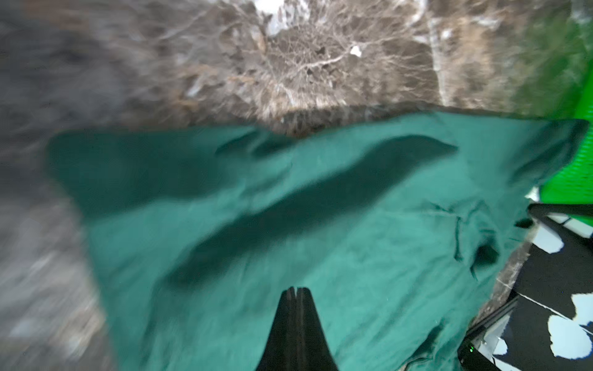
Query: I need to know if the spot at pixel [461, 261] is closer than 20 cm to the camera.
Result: No
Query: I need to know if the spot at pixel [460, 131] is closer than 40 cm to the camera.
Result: Yes
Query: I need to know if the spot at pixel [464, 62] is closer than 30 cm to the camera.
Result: Yes
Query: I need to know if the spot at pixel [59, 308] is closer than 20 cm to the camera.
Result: Yes
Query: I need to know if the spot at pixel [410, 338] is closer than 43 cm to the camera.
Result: Yes
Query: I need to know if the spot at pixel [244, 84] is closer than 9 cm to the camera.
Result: No
